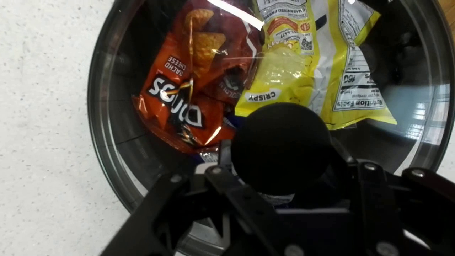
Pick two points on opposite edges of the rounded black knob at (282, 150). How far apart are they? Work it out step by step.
True span ~ 5.4 cm
Opposite edges: (249, 114), (312, 183)
Apparent span = sqrt((312 - 249)**2 + (183 - 114)**2) = 93 px
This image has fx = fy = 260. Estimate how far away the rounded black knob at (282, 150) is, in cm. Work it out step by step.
Depth = focal length * true span / apparent span = 260 * 5.4 / 93 = 15.1 cm
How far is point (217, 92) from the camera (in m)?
0.209
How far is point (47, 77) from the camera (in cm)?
26.0
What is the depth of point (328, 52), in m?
0.185
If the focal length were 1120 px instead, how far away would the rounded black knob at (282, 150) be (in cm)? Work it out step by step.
Depth = focal length * true span / apparent span = 1120 * 5.4 / 93 = 65.0 cm
